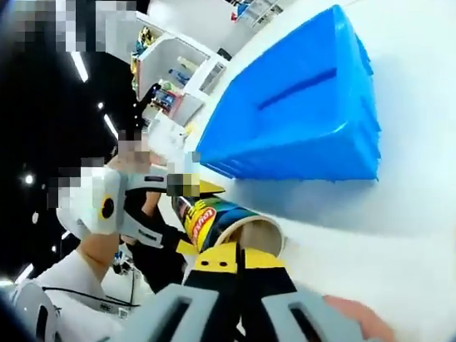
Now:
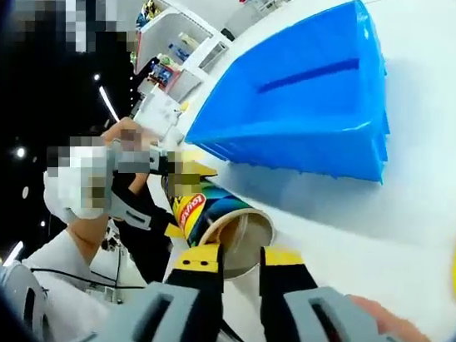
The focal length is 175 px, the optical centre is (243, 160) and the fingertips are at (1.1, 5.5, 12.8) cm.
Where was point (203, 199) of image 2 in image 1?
[213, 212]
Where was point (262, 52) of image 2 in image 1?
[257, 69]
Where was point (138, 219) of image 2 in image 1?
[150, 237]
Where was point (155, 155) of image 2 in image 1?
[164, 174]
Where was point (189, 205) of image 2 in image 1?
[200, 219]
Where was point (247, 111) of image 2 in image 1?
[249, 129]
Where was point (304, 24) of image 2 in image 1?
[291, 37]
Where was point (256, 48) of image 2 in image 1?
[251, 66]
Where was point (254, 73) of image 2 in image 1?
[252, 90]
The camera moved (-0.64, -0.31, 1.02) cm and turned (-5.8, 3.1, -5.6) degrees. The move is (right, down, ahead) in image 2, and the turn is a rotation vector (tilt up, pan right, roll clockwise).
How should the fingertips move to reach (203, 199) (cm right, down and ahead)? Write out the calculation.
In image 1: (213, 212)
Lens distortion: small
With the camera's turn undone = (213, 212) rotated by (5.8, -3.1, 5.6) degrees = (200, 190)
Parallax in y = 190 − 199 = -9 px, too small to triangulate
Estimated depth ≈ 13.7 cm
Right of the camera ≈ -3.2 cm
Down from the camera ≈ 3.2 cm
From the fingertips = (right, down, depth) − fingertips = (-3.2, 3.2, 13.7) − (1.1, 5.5, 12.8) = (-4.3, -2.3, 0.9) cm
Between the fingers? no
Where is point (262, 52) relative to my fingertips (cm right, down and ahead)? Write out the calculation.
In image 1: (257, 69)
Lens distortion: too large to triangulate
Estimated depth ≈ 21.8 cm
Right of the camera ≈ 2.8 cm
Down from the camera ≈ -15.7 cm
From the fingertips = (right, down, depth) − fingertips = (2.8, -15.7, 21.8) − (1.1, 5.5, 12.8) = (1.7, -21.2, 9.0) cm
Between the fingers? no
